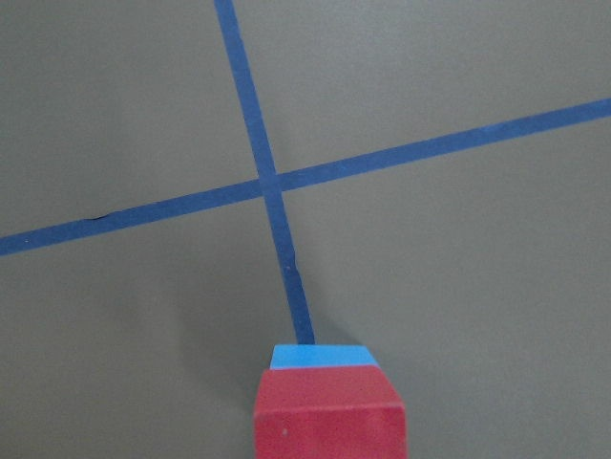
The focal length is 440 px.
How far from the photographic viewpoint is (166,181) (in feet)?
0.807

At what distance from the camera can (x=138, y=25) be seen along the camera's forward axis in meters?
0.247

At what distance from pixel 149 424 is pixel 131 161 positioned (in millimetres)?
146

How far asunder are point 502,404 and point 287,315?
12.9 centimetres

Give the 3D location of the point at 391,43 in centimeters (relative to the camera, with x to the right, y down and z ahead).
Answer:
(4.8, -10.5, 24.7)

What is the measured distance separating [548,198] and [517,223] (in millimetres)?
22

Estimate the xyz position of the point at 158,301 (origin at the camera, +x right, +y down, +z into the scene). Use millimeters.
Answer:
(-82, 39, 245)

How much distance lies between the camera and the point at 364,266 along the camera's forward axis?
246mm

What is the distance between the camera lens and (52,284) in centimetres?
24.5

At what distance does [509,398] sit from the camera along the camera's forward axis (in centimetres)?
24.6

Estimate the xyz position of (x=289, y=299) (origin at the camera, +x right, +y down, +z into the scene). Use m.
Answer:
(-0.009, 0.038, 0.246)

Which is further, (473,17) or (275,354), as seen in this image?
(473,17)

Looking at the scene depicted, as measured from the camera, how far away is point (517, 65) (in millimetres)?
248

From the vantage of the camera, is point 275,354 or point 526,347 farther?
point 526,347

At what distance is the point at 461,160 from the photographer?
9.73 inches

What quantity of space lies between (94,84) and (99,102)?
0.42 inches

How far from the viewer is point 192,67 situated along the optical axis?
24.7 centimetres

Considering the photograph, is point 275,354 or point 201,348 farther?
point 201,348

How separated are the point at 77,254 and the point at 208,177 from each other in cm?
8.4

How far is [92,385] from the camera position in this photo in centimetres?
24.4

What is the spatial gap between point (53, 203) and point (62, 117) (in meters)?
0.048
